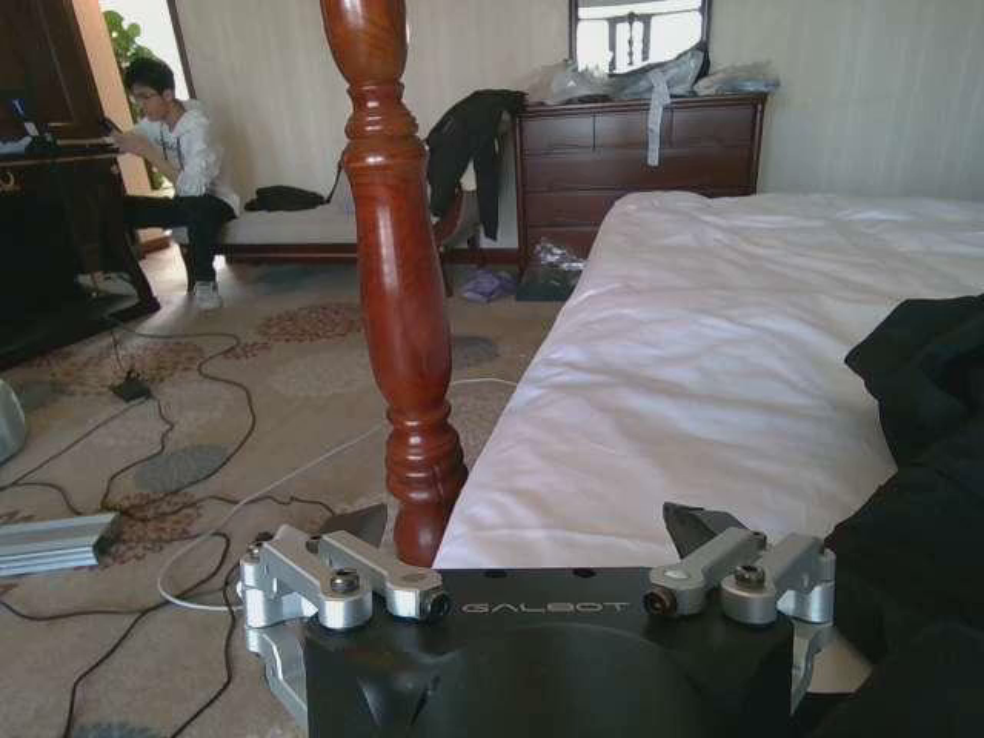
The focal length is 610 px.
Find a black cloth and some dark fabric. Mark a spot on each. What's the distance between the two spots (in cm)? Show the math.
Black cloth: pixel (463, 137), depth ≈ 274.7 cm
Dark fabric: pixel (274, 199), depth ≈ 376.8 cm
Difference in the image plane ≈ 123.5 cm
Depth difference = 376.8 − 274.7 = 102.1 cm
Distance = √(difference in the image plane² + depth difference²) = √(123.5² + 102.1²) = 160.2 cm
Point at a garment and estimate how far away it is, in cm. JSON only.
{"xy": [189, 146], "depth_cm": 304.3}
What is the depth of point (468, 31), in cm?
331.7
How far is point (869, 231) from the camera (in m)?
1.12
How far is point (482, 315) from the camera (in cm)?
281.8
